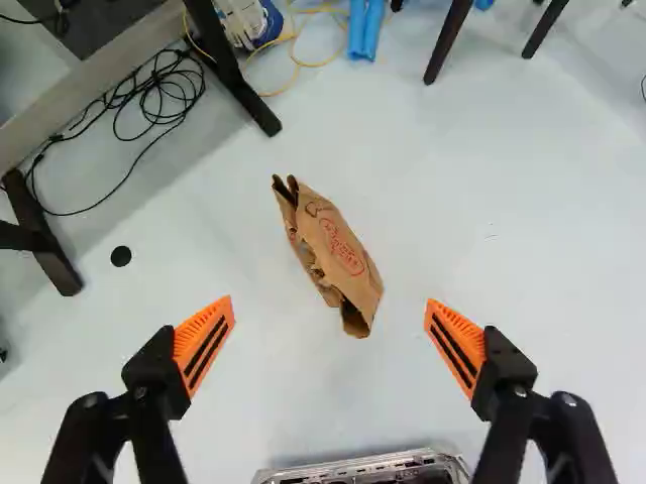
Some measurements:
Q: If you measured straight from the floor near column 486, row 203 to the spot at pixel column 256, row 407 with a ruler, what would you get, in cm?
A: 98.7cm
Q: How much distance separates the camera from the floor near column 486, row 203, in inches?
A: 32.2in
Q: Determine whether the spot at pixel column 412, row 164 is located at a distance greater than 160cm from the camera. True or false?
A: False
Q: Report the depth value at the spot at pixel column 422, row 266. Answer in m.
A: 0.785m
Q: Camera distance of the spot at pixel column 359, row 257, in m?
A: 0.645m
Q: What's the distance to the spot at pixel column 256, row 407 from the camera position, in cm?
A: 72.0cm
